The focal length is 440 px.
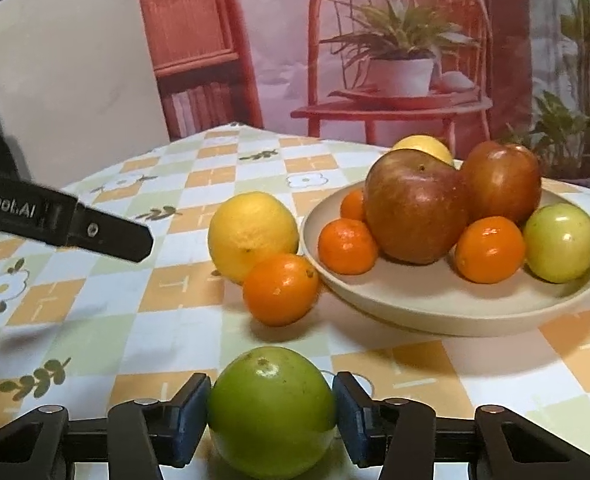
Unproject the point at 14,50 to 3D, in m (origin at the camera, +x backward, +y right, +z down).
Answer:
(-1.072, -0.857, -0.616)

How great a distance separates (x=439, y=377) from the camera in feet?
0.605

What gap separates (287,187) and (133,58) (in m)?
0.971

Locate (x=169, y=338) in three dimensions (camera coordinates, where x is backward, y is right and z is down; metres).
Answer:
(-0.234, -0.070, 0.054)

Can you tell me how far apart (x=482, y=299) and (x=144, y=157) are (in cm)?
52.0

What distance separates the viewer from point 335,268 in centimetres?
25.5

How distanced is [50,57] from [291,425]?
4.509ft

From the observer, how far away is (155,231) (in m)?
0.368

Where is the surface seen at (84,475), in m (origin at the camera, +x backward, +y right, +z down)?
(-0.150, -0.089, 0.098)

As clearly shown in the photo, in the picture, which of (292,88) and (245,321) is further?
(292,88)

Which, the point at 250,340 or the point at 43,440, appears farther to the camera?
the point at 250,340

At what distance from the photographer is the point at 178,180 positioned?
483mm

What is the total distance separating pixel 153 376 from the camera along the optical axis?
0.206m

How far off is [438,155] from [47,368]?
0.957 feet

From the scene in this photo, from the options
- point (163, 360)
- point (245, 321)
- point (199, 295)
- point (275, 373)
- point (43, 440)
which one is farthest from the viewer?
point (199, 295)

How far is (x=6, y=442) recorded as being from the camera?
0.217ft

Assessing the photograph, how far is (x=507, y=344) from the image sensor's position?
0.640 feet

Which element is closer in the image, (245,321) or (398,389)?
(398,389)

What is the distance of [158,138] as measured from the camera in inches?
48.74

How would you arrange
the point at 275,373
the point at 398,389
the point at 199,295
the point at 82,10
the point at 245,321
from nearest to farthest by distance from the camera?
the point at 275,373 → the point at 398,389 → the point at 245,321 → the point at 199,295 → the point at 82,10

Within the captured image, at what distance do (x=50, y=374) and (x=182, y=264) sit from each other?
0.125m

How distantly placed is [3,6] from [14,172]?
0.557 metres

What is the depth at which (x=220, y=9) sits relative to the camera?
81.0cm
